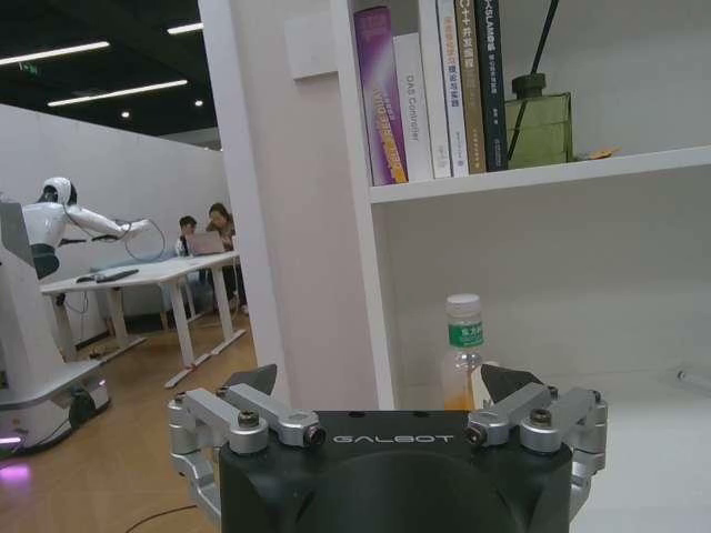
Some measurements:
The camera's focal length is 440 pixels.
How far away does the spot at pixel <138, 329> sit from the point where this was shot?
That's 172.3 inches.
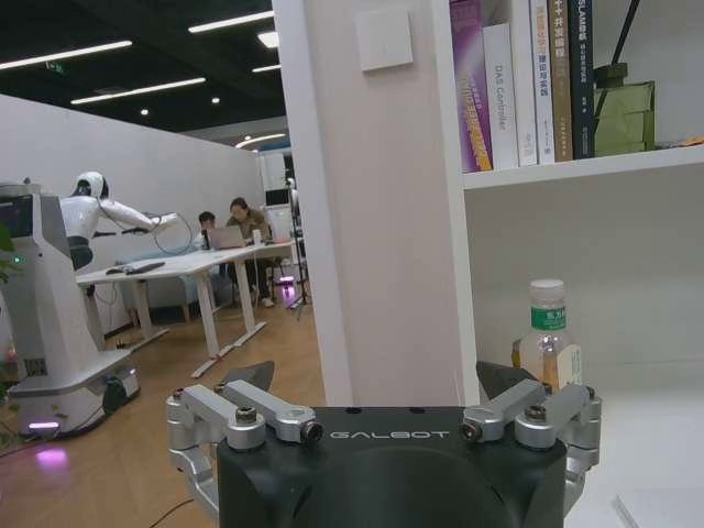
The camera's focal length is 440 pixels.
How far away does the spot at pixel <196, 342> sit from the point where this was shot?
That's 145.1 inches.
